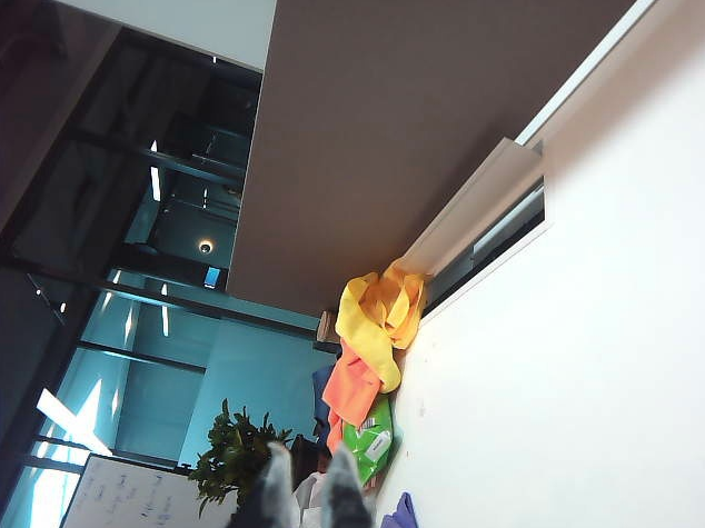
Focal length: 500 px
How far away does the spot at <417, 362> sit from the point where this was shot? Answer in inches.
32.3 inches
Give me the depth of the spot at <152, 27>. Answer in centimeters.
200.8 centimeters
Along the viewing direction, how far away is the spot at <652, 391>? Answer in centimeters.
35.8 centimeters
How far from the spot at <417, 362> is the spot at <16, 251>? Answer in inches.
138.4 inches
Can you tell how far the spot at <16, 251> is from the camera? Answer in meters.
3.422 meters
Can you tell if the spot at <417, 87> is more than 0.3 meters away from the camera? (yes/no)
yes
